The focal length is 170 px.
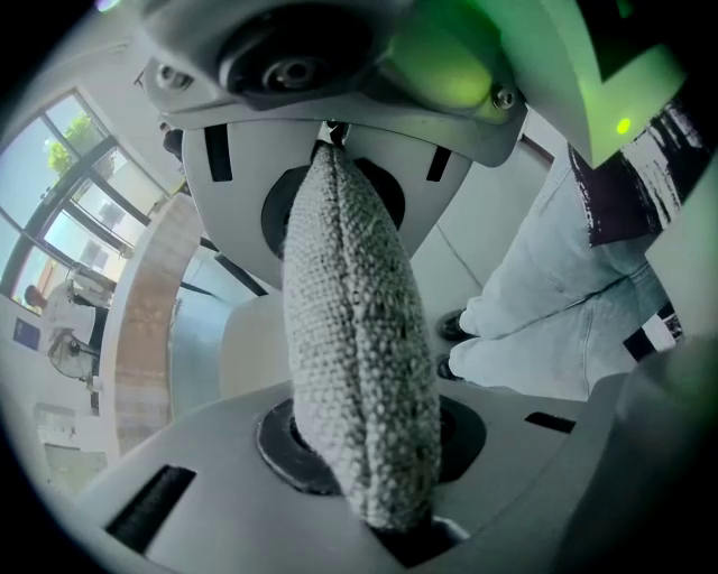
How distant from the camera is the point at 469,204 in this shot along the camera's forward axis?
39.66 inches

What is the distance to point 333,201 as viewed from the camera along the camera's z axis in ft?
0.242

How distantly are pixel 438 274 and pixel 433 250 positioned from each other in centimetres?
15.2

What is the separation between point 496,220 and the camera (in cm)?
93.3

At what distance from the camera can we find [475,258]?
88.6 cm

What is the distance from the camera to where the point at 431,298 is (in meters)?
0.869

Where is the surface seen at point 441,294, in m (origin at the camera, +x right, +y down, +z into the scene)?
(0.420, 0.048, 0.866)

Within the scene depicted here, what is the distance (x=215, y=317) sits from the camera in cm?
116.6

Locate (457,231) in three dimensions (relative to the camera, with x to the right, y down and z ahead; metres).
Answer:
(0.586, -0.339, 0.958)

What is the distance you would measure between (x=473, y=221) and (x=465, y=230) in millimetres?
111

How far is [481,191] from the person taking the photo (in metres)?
1.030

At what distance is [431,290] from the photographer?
88.2 cm

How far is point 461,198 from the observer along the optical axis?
1.033m

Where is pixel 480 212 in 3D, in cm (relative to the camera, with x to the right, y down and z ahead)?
(80.0, -50.0, 97.1)
